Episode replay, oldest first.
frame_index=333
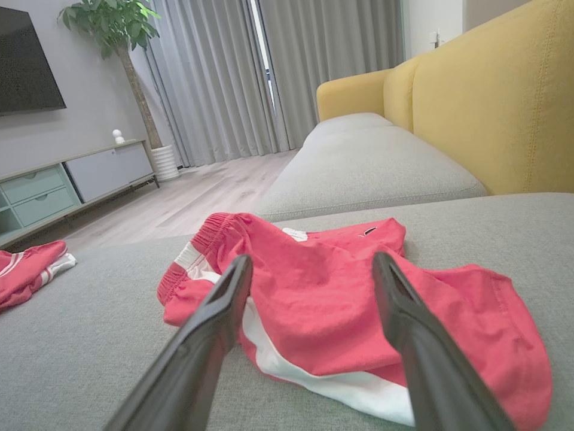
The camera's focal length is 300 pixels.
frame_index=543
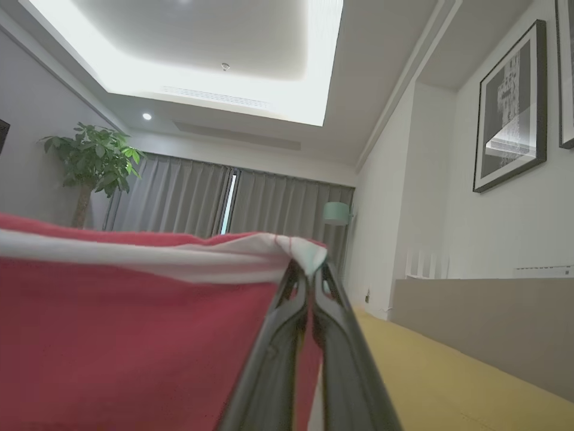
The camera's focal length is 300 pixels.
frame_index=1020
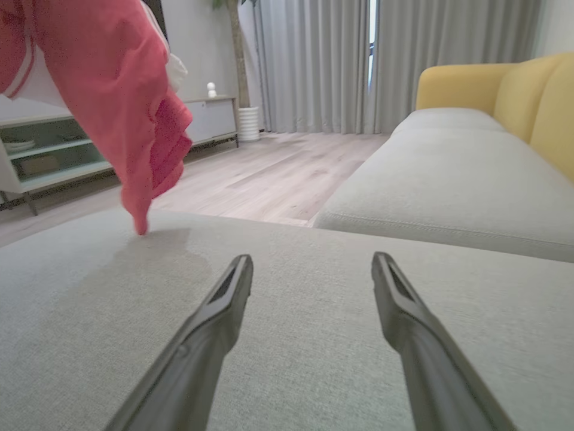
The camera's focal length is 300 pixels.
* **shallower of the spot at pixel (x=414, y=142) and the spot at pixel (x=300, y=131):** spot at pixel (x=414, y=142)
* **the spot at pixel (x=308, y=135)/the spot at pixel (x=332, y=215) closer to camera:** spot at pixel (x=332, y=215)
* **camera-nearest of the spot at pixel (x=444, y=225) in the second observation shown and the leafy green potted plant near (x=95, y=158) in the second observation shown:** spot at pixel (x=444, y=225) in the second observation shown
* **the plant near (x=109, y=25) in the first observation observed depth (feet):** 9.5
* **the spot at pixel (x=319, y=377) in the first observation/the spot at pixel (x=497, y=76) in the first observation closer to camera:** spot at pixel (x=319, y=377) in the first observation
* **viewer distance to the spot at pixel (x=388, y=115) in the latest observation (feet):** 11.3
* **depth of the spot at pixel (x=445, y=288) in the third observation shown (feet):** 0.9
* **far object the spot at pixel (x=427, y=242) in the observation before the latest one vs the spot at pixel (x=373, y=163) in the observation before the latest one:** spot at pixel (x=373, y=163) in the observation before the latest one
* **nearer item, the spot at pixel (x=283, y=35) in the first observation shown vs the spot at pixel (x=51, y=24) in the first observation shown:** spot at pixel (x=51, y=24) in the first observation shown
